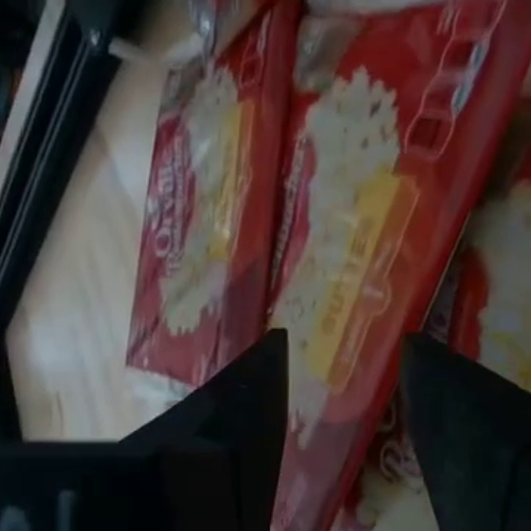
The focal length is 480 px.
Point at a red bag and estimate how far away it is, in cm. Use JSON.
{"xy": [409, 74], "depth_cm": 13.8}
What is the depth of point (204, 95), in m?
0.213
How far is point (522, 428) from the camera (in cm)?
6.2
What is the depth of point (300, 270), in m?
0.161
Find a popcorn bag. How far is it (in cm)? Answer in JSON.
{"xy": [198, 314], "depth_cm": 19.8}
